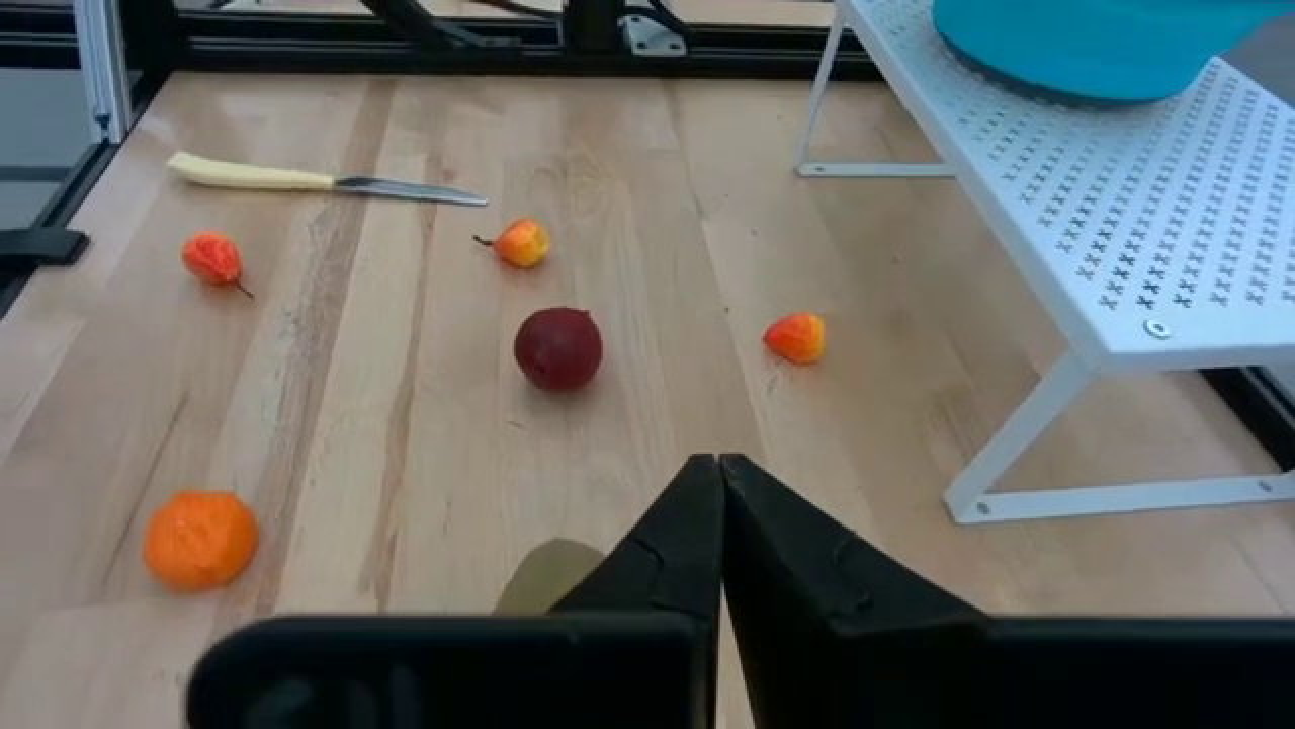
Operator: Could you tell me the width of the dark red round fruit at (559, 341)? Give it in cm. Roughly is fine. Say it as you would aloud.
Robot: Five centimetres.
